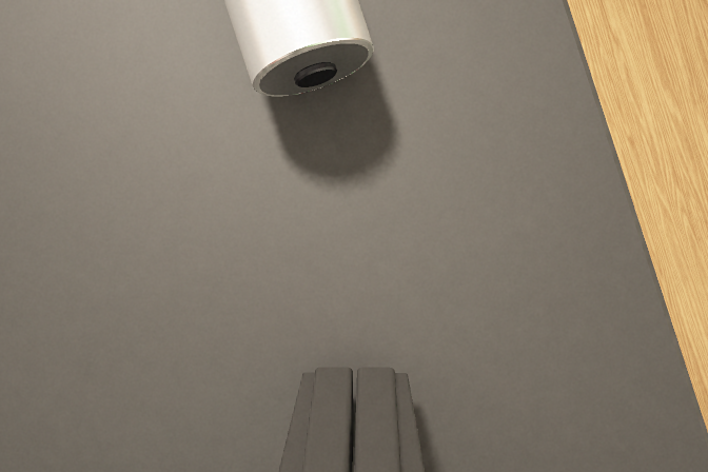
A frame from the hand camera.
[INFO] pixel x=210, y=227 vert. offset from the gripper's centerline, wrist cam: up: 1.0 inches
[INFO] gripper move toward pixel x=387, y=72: right: 0.2 inches, then up: 2.0 inches, then forward: 1.3 inches
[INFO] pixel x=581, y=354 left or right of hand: right
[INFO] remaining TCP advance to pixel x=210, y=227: 0.7 inches
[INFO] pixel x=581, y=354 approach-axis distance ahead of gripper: 0.4 inches
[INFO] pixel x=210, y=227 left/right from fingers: left: 1.1 inches
